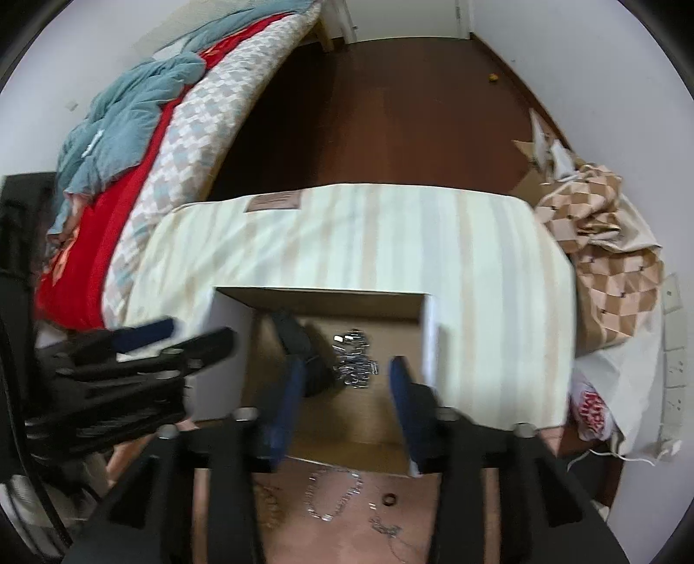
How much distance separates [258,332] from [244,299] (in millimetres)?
44

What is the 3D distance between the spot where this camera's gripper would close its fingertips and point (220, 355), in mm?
70

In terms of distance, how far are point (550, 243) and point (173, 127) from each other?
0.732 meters

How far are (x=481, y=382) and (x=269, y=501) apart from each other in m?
0.235

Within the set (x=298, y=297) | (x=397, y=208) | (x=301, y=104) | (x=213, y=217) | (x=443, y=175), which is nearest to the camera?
(x=298, y=297)

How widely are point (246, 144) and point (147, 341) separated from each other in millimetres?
1237

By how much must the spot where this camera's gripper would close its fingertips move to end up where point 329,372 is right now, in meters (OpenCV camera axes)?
(-0.015, 0.029, 0.090)

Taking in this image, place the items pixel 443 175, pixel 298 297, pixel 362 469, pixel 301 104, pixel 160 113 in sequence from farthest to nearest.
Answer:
pixel 301 104
pixel 443 175
pixel 160 113
pixel 298 297
pixel 362 469

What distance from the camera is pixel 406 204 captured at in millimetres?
264

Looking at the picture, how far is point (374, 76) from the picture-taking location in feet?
3.535

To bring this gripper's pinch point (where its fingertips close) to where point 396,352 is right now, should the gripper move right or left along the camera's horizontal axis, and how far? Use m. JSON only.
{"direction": "right", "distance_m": 0.042}

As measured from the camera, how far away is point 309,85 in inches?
45.96

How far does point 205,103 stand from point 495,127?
1037 mm

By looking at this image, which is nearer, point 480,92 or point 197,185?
point 197,185

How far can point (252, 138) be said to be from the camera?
3.564 ft

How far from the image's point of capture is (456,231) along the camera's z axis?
24.1cm

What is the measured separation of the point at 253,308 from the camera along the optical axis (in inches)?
10.11

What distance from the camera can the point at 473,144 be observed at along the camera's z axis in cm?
80.6

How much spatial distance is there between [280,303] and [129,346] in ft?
0.439

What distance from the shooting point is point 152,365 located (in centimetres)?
9.4

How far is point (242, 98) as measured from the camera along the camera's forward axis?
50.5 centimetres

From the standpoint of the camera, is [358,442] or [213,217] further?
[213,217]

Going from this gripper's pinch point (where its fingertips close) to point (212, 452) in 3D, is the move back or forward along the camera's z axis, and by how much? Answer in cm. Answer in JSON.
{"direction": "back", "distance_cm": 7.3}

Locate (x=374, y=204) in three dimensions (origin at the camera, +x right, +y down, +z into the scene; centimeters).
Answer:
(3.0, -9.6, 27.2)

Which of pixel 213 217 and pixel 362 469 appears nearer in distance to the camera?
pixel 362 469

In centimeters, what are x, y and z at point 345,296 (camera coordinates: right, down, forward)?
(-0.1, 0.1, 18.7)

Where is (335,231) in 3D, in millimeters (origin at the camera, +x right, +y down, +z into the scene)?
(-11, -66, 273)
